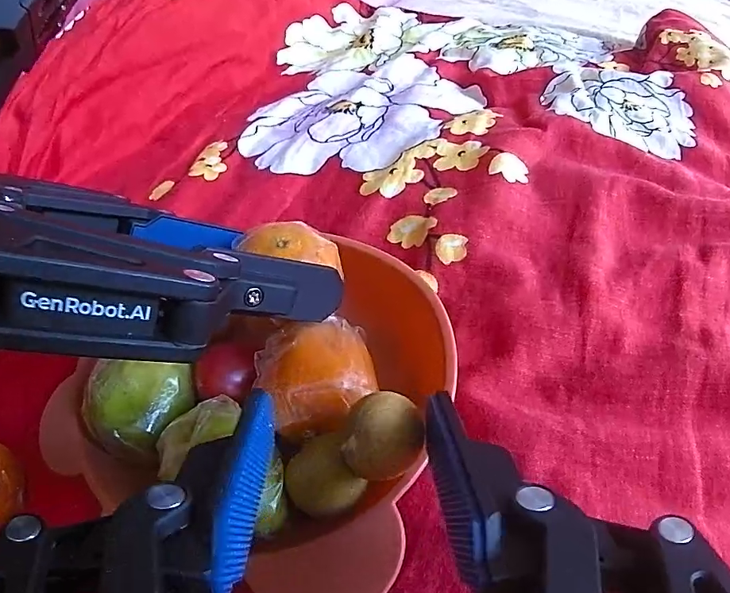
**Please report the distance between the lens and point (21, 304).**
7.2 centimetres.

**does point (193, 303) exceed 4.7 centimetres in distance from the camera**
Yes.

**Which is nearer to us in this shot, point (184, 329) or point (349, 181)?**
Point (184, 329).

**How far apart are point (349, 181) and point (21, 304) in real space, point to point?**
19.4 centimetres.

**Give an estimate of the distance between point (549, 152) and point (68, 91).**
34.7 centimetres.

